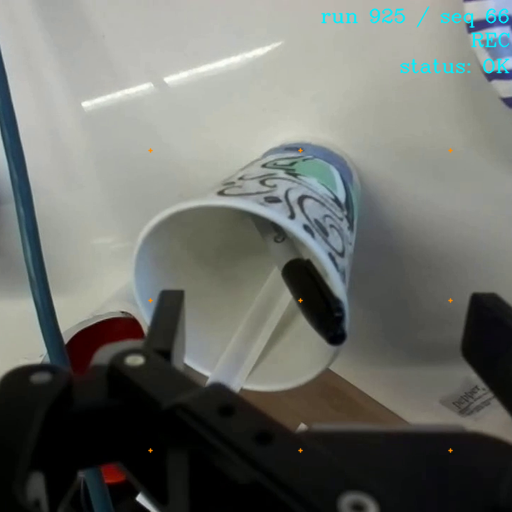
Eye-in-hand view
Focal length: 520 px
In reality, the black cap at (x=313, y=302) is 0.5 inches wide.
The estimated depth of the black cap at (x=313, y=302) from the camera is 7.1 inches.
